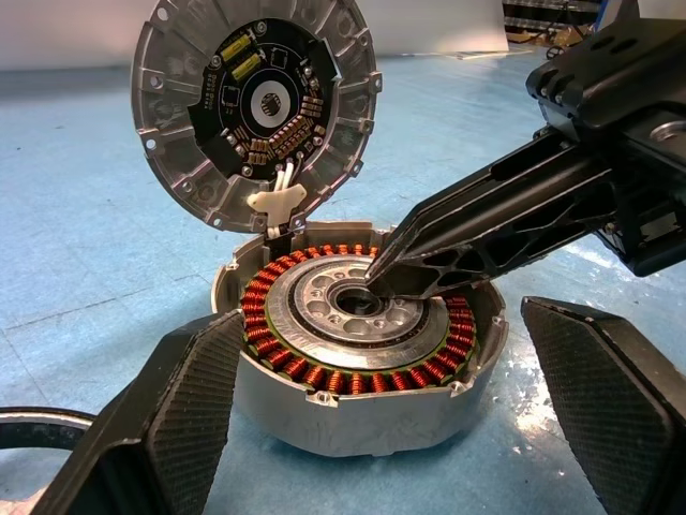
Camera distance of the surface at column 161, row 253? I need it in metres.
0.197
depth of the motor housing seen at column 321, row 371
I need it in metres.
0.112
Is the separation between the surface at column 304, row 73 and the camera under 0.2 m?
Yes
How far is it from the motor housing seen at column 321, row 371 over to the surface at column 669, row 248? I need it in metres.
0.097
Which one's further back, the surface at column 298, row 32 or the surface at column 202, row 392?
surface at column 298, row 32
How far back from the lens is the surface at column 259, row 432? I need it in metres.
0.123
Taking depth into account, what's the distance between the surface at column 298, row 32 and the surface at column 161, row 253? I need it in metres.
0.118
